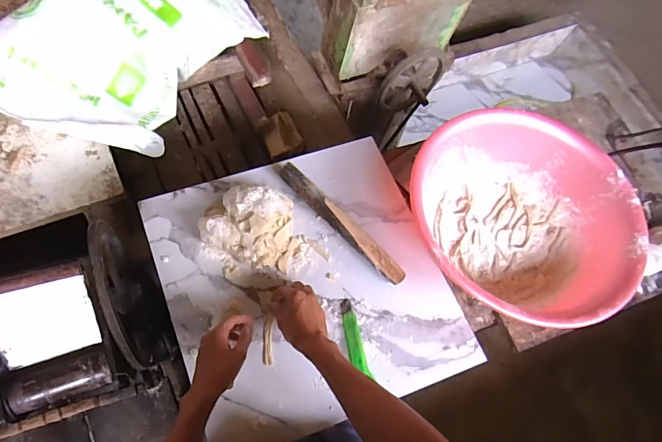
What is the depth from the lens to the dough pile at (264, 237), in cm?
69.8
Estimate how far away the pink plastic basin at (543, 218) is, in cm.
73.0
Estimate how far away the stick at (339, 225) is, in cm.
72.9
